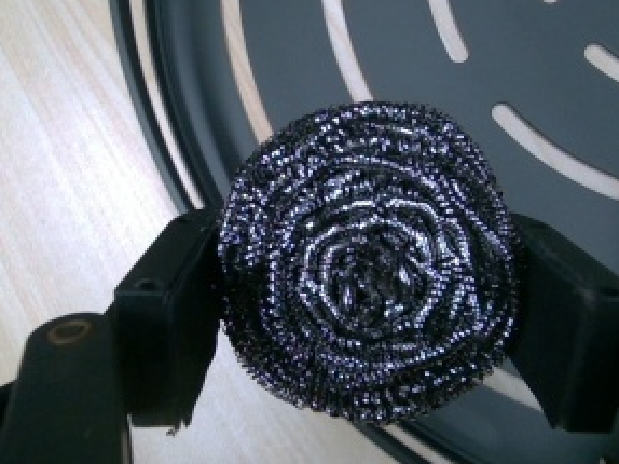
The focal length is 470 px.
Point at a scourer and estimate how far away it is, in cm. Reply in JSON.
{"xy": [369, 244], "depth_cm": 6.5}
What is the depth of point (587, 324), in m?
0.063
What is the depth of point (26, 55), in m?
0.193
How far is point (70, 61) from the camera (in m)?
0.191
